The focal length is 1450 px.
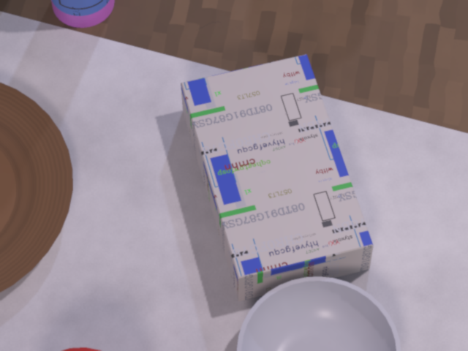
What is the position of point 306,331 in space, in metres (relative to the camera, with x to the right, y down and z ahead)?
(0.048, 0.104, 0.967)

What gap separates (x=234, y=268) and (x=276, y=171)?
0.250ft

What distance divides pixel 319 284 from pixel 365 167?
0.113 metres

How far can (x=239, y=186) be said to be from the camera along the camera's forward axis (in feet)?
3.225

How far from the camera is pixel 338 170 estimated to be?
3.243ft

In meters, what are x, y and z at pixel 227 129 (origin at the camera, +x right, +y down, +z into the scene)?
(-0.005, -0.032, 1.006)

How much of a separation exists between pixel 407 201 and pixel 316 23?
0.540ft

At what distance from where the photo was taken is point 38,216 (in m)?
1.003

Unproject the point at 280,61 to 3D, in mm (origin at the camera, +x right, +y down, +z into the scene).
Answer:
(33, -81, 1033)

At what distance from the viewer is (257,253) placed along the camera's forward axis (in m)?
0.958

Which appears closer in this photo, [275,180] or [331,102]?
[275,180]

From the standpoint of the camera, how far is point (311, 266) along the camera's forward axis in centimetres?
96.4

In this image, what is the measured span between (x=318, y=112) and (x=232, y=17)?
0.426 feet

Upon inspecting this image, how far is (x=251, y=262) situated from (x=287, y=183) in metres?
0.064

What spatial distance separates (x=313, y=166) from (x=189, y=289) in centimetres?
11.9

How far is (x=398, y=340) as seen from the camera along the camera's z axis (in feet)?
3.071

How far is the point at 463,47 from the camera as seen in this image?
42.63 inches

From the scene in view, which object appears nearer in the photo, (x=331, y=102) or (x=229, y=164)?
(x=229, y=164)

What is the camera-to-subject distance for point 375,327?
95.4cm

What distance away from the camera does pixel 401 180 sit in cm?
102.7
